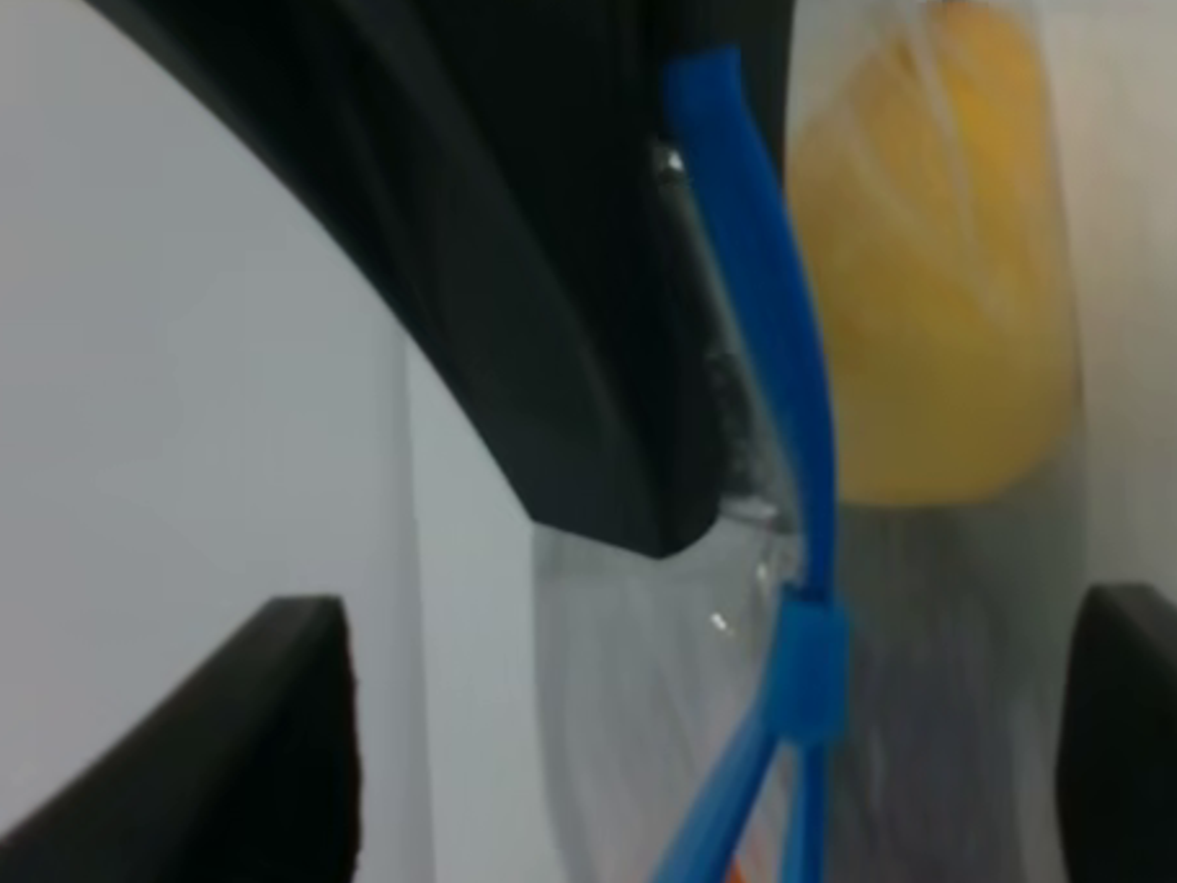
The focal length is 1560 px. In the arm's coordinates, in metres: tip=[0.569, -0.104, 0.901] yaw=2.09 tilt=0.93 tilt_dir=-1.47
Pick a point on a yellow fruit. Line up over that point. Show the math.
Yellow fruit: pixel (943, 285)
Spot straight below the gripper: (718, 702)
Gap right in the picture ≈ -0.064 m, ignoring height (the point only appears right of the landing spot because of the viewpoint)
Gap up in the picture ≈ 0.026 m
Picture right, in the arm's axes = (cos(yaw), sin(yaw)) = (cos(2.09), sin(2.09)) = (-0.496, 0.868)
Picture up, in the arm's axes = (-sin(yaw), cos(yaw)) = (-0.868, -0.496)
Move = gap right × picture right + gap up × picture up = -0.064 × (-0.496, 0.868) + 0.026 × (-0.868, -0.496) = (0.009, -0.068) m
Target = tip + move = (0.569, -0.104) + (0.009, -0.068) = (0.578, -0.172) m
Distance to move = √(0.009² + (-0.068)²) = 0.069 m
Already lined up (within 0.02 m)? 0.069 ≥ 0.02, so no
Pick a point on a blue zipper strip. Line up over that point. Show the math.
Blue zipper strip: pixel (765, 339)
Spot straight below the gripper: (718, 702)
Gap right in the picture ≈ 0.006 m
Gap up in the picture ≈ 0.028 m
Picture right, in the arm's axes = (cos(yaw), sin(yaw)) = (cos(2.09), sin(2.09)) = (-0.496, 0.868)
Picture up, in the arm's axes = (-sin(yaw), cos(yaw)) = (-0.868, -0.496)
Move = gap right × picture right + gap up × picture up = 0.006 × (-0.496, 0.868) + 0.028 × (-0.868, -0.496) = (-0.027, -0.009) m
Target = tip + move = (0.569, -0.104) + (-0.027, -0.009) = (0.542, -0.113) m
Distance to move = √((-0.027)² + (-0.009)²) = 0.028 m
Already lined up (within 0.02 m)? 0.028 ≥ 0.02, so no
